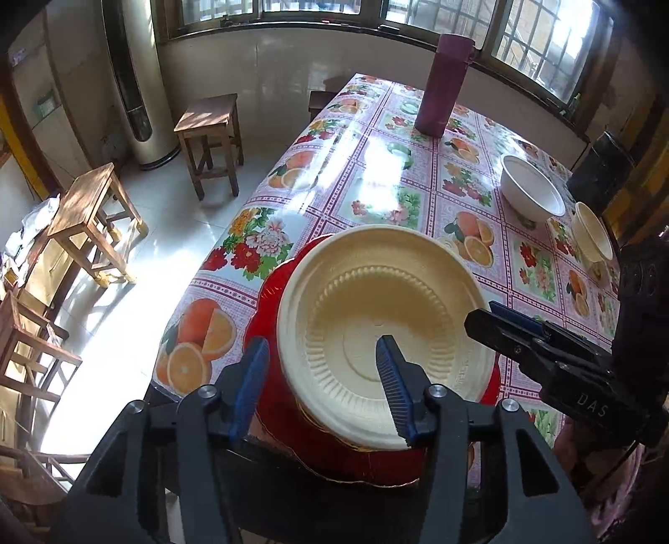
Q1. Range to the spot at x=348, y=90? Give it in centimeters. Tell me briefly.
A1. About 49.9 cm from the camera.

Q2. In this picture, how far from the camera is the spot at x=510, y=118? Give it in centimeters. Tell me briefly.
A2. 89.6 cm, roughly.

Q3. Seen from the camera, which is farther off, the spot at x=519, y=133 or the spot at x=283, y=73? Tell me briefly.
A3. the spot at x=283, y=73

Q4. How far do you reckon the spot at x=301, y=111 is from the spot at x=283, y=73? Give it in centimeters. Tell me briefly.
A4. roughly 27.7 cm

Q5. In the actual world, the spot at x=348, y=90 is how far from the spot at x=519, y=133? Give it in centimeters. Tell me briefly.
A5. My estimate is 115.1 cm.

Q6. Estimate how far from the lens the spot at x=362, y=261 is. Give it in centimeters. Tell me briefly.
A6. 17.7 cm from the camera.

Q7. What's the camera depth reading for the spot at x=519, y=356? Give it in centimeters. Tell me briefly.
A7. 10.4 cm from the camera.

Q8. Estimate the distance from the camera to the spot at x=301, y=111. Give it in centimeters. Tell me briefly.
A8. Depth: 133.8 cm.

